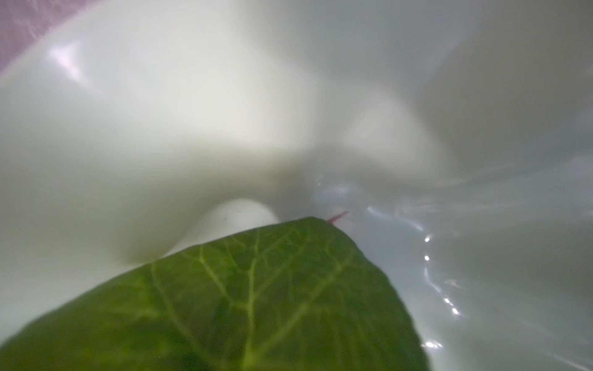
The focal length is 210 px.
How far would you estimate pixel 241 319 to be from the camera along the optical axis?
0.055 meters

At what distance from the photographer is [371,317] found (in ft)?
0.231

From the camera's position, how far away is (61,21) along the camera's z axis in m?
0.066

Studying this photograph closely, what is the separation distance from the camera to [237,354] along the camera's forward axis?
4.7cm

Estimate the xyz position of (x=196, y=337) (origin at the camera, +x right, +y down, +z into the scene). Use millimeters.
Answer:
(-23, 36, 50)

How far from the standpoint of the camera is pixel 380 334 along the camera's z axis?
6.7 cm

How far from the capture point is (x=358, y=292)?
7.5cm

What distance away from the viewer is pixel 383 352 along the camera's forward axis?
0.060 meters

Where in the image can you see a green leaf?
(250, 296)

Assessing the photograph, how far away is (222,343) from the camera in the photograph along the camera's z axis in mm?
50
